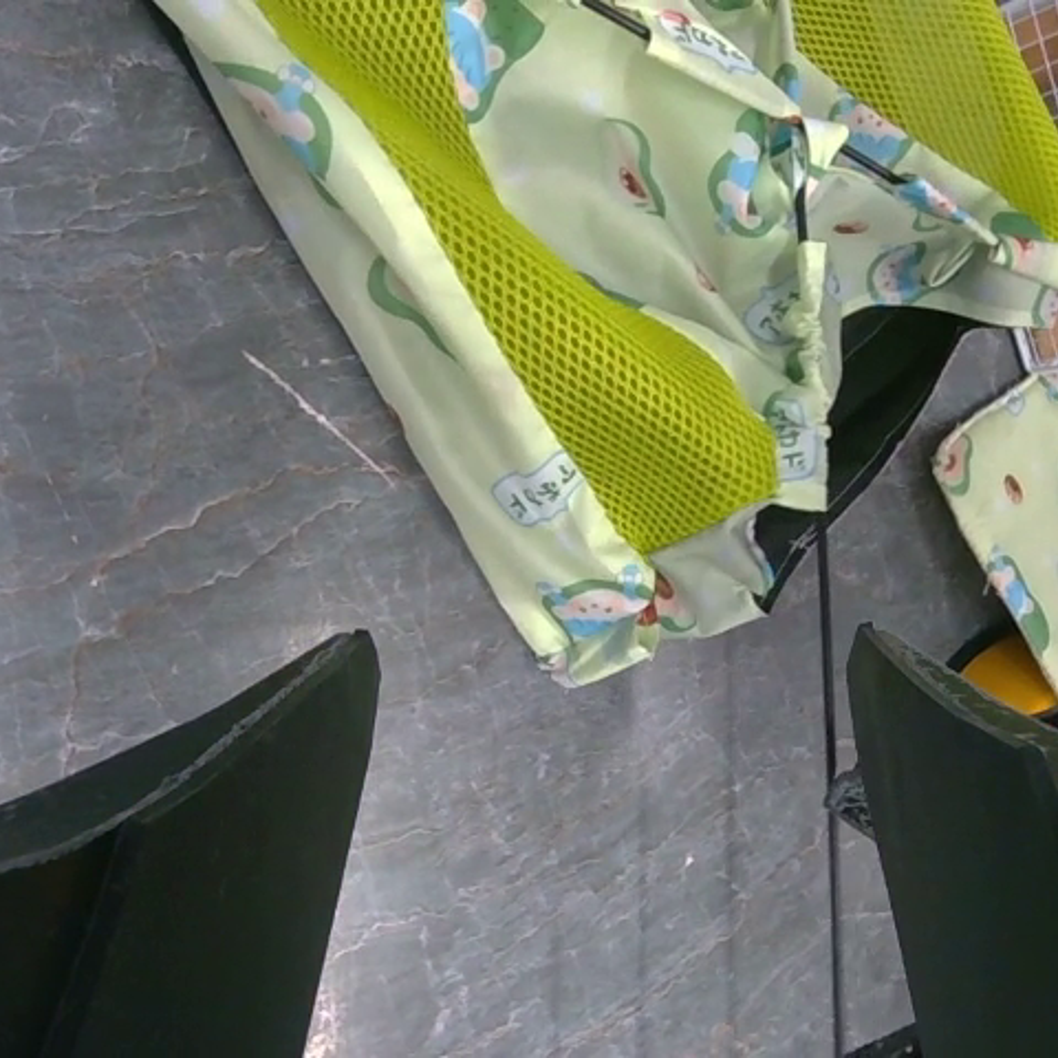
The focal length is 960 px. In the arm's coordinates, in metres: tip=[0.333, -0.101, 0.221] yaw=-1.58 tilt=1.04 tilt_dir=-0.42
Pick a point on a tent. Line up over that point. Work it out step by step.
Tent: pixel (620, 329)
Where the gripper would land: (261, 603)
Offset right in the image ≈ 0.097 m
Offset up in the image ≈ 0.093 m
Image right, in the arm's axes = (cos(yaw), sin(yaw)) = (cos(-1.58), sin(-1.58)) = (-0.009, -1.000)
Image up, in the arm's axes = (-sin(yaw), cos(yaw)) = (1.000, -0.009)
Move = offset right · image right + offset up · image up = 0.097 · (-0.009, -1.000) + 0.093 · (1.000, -0.009) = (0.092, -0.098) m
New position = tip + move = (0.333, -0.101) + (0.092, -0.098) = (0.425, -0.199) m
Length of the move = √(0.092² + (-0.098)²) = 0.134 m
Already lined up (within 0.02 m)? 0.134 ≥ 0.02, so no
